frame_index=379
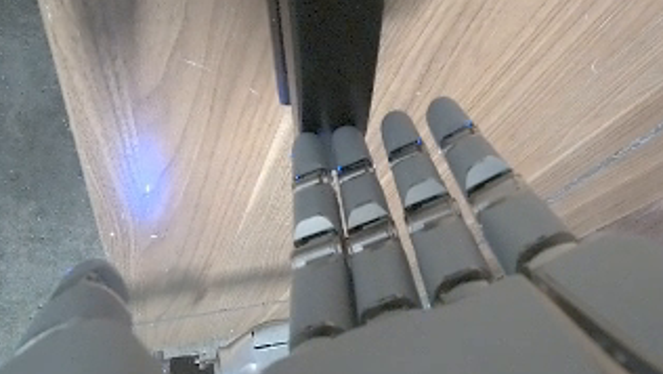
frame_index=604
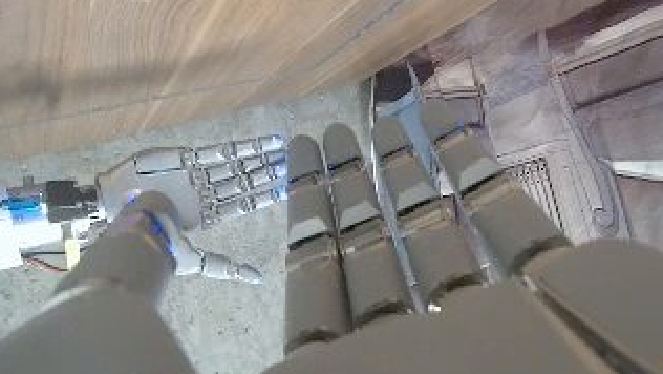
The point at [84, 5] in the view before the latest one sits 18.7 centimeters from the camera.
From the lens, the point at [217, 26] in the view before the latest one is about 20.8 centimeters away.
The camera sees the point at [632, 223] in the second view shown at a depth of 63.9 centimeters.
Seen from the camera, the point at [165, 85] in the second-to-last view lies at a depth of 23.6 centimeters.
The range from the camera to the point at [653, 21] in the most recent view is 56.1 centimeters.
